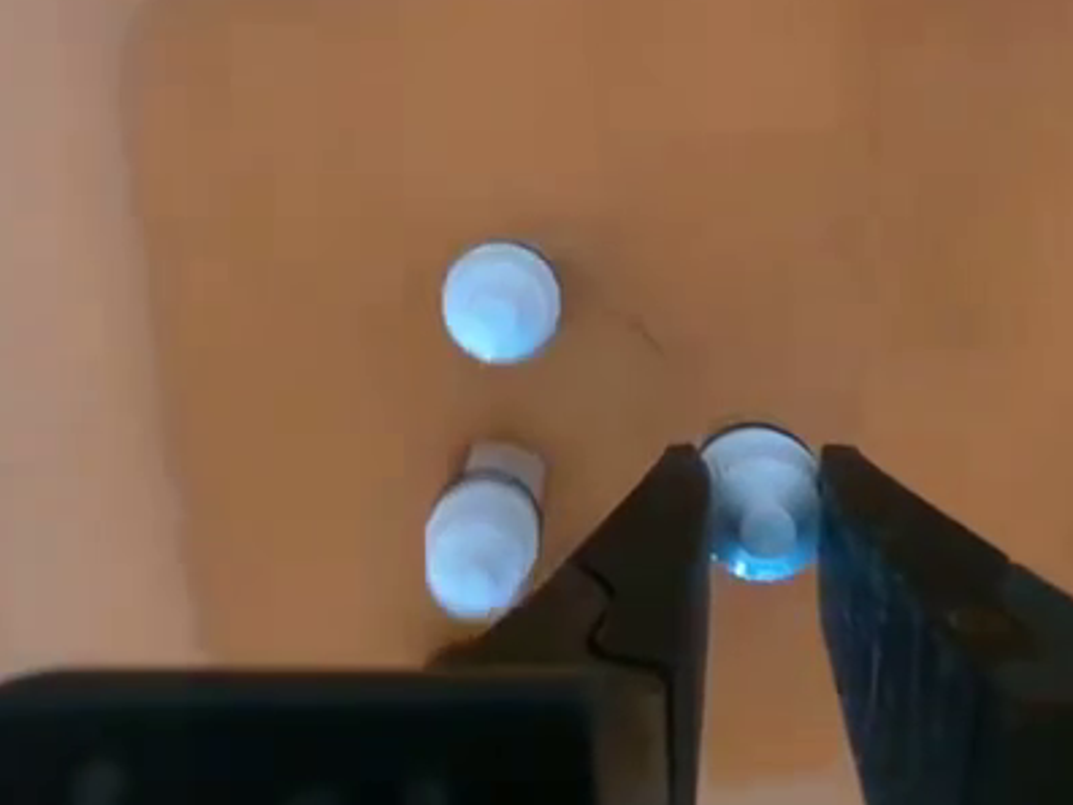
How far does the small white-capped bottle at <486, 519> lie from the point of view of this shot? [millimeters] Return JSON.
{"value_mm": 136}
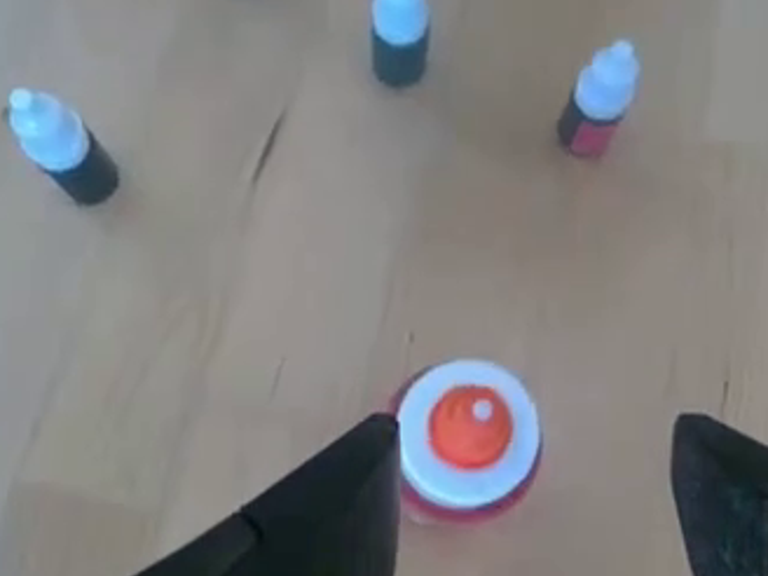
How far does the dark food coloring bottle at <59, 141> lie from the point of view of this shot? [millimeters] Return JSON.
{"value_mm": 214}
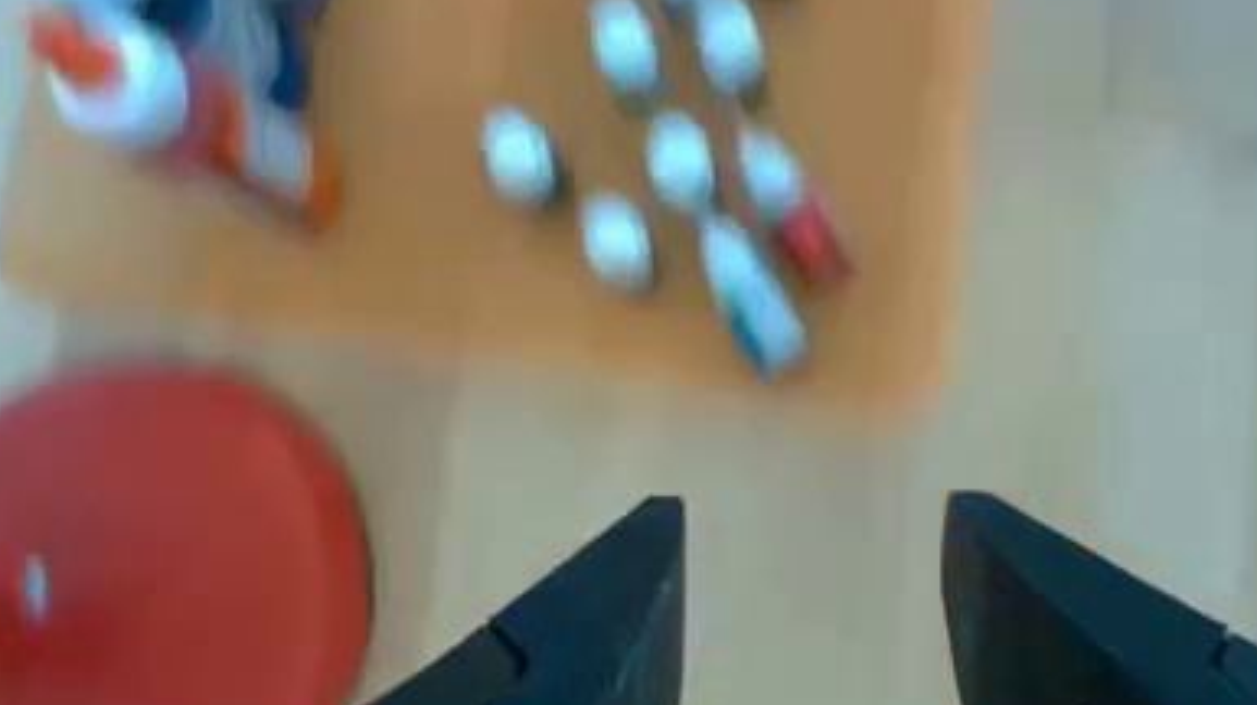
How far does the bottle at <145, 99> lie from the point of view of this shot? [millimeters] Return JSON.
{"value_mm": 249}
